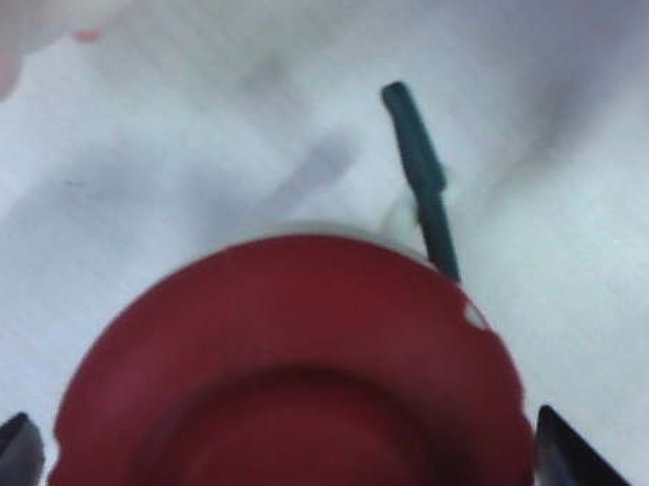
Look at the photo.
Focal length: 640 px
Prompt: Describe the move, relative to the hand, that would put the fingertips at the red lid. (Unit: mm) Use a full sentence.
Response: The arm brings its fingertips to the red lid by translating the gripper 3 millimetres right, 20 millimetres up and 8 millimetres back.

